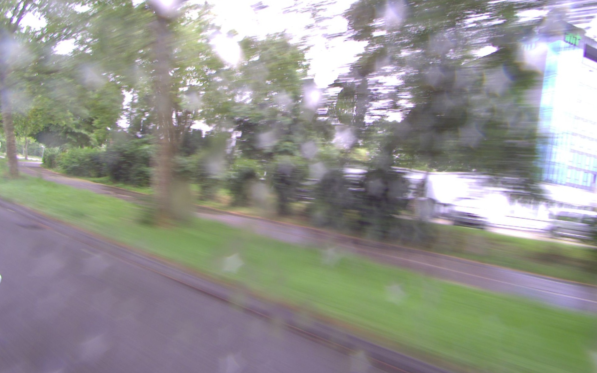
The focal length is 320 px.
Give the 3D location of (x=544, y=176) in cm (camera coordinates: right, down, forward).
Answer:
(785, -30, 1012)

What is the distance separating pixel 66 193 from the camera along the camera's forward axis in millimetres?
13126

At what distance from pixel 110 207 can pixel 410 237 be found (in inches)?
429

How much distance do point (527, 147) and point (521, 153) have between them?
2.11 feet

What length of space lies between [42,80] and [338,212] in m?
16.4

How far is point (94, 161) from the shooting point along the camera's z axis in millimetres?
28648

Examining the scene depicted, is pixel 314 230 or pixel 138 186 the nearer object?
pixel 314 230

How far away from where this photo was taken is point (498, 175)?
1142cm

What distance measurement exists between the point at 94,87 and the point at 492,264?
22826 mm

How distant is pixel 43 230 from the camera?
7.21 meters

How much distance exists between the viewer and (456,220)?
545 inches

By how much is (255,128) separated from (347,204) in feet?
62.2

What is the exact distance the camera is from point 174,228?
8.05 metres

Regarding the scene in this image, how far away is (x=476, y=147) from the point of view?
9.23 metres

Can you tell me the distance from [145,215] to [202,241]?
214 centimetres

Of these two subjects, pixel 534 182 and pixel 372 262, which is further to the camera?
pixel 534 182

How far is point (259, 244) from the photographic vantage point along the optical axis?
776cm

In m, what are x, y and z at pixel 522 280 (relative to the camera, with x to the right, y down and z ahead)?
(5.75, 2.32, 8.04)

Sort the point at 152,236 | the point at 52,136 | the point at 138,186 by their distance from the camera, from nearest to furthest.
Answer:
1. the point at 152,236
2. the point at 138,186
3. the point at 52,136

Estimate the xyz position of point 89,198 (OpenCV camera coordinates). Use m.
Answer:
(-8.56, 0.50, 12.88)

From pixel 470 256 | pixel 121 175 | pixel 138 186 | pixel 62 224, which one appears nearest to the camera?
pixel 62 224

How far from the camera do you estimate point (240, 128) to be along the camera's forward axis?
28.2 m

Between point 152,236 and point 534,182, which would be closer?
point 152,236
